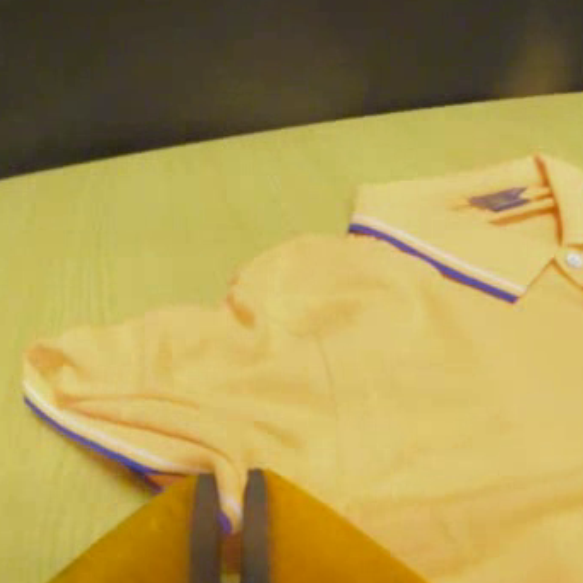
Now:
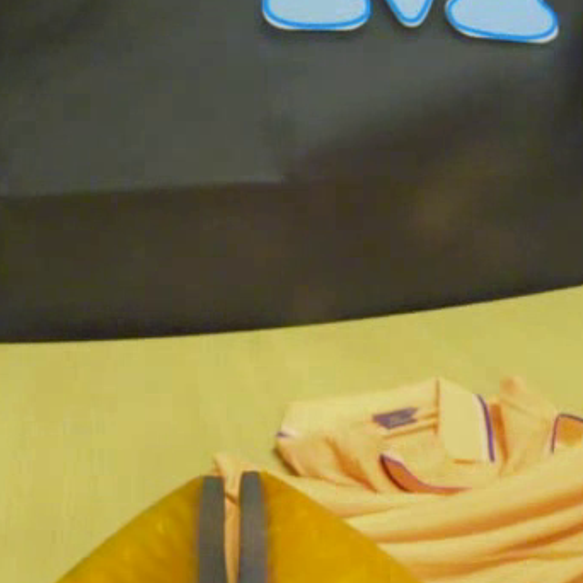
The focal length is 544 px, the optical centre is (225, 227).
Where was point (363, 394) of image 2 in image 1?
[449, 176]
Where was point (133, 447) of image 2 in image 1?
[156, 266]
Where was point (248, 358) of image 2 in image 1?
[291, 161]
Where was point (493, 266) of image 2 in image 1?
[557, 62]
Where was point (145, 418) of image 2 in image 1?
[170, 232]
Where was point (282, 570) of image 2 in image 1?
on the gripper
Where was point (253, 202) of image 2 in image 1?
out of view
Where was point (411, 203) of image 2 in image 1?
out of view
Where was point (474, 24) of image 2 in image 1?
out of view
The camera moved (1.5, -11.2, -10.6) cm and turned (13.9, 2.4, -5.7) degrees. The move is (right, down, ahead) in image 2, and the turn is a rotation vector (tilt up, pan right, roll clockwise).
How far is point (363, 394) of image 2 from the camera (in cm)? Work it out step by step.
Match in image 1: (449, 176)
Lens distortion: too large to triangulate
Estimated depth ≈ 49.8 cm
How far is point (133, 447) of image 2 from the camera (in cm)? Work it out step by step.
Match in image 1: (156, 266)
Lens distortion: too large to triangulate
Estimated depth ≈ 43.4 cm
